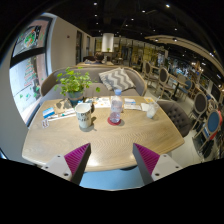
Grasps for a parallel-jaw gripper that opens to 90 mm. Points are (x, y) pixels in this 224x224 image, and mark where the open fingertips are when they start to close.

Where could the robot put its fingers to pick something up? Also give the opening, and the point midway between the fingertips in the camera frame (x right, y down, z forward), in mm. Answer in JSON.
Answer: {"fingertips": [[112, 95], [123, 94]], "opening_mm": 64, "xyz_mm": [28, -90, 475]}

